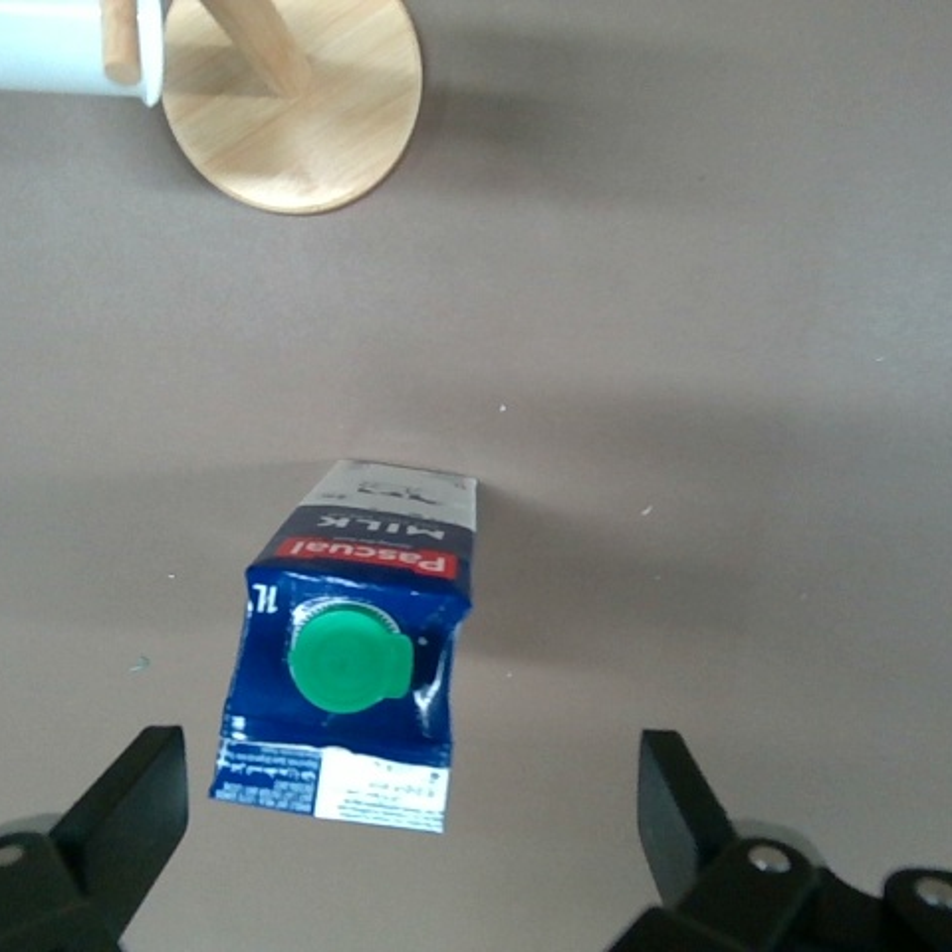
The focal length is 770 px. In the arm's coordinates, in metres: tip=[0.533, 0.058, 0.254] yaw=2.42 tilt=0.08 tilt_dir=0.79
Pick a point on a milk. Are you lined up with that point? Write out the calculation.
Milk: at (352, 665)
Where the gripper would land: (427, 656)
Offset right in the image ≈ -0.021 m
Offset up in the image ≈ 0.000 m
Image right, in the arm's axes = (cos(yaw), sin(yaw)) = (cos(2.42), sin(2.42)) = (-0.751, 0.661)
Image up, in the arm's axes = (-sin(yaw), cos(yaw)) = (-0.661, -0.751)
Move = offset right * image right + offset up * image up = -0.021 * (-0.751, 0.661) + 0.000 * (-0.661, -0.751) = (0.016, -0.014) m
Target = tip + move = (0.533, 0.058) + (0.016, -0.014) = (0.549, 0.044) m
Distance to move = sqrt(0.016^2 + (-0.014)^2) = 0.021 m
Lined up (within 0.02 m)? 0.021 >= 0.02, so no
